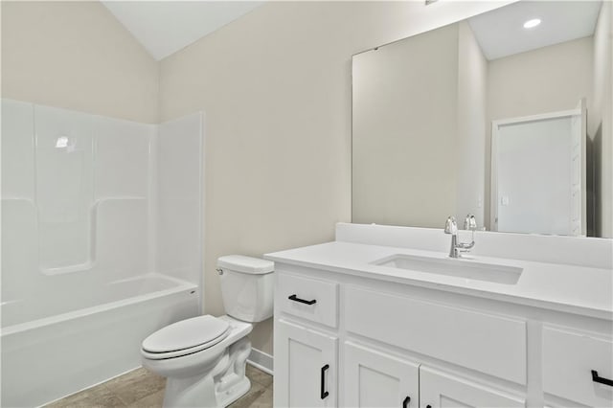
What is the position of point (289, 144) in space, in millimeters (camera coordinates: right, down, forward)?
(-101, -359, 1973)

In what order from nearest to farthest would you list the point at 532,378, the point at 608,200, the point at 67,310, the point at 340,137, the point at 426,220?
the point at 532,378, the point at 608,200, the point at 426,220, the point at 340,137, the point at 67,310

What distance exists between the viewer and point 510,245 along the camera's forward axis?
4.07 feet

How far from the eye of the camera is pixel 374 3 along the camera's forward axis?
5.31 feet

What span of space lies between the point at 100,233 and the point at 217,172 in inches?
42.6

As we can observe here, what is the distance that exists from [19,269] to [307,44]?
2.35m

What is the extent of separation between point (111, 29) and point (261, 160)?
1802mm

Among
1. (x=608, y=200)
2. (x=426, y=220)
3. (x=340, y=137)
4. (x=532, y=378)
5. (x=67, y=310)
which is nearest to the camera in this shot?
(x=532, y=378)

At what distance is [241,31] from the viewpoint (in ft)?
7.36

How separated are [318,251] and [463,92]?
0.90m

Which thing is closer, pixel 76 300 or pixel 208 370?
pixel 208 370

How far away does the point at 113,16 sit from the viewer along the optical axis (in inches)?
105

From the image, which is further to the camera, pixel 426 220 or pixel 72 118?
pixel 72 118

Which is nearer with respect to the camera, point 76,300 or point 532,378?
point 532,378

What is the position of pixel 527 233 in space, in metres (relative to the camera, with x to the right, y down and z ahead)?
(0.82, 0.11, 1.22)

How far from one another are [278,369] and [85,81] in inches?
102

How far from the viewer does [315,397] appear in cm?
115

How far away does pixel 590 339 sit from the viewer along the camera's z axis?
69 centimetres

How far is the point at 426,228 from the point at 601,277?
0.61 m

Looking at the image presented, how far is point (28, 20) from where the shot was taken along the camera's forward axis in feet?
7.43

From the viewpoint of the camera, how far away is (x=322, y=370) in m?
1.11

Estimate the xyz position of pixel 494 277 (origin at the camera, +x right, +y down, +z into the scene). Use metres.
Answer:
(0.66, 0.26, 1.15)

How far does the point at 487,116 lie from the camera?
1.33m
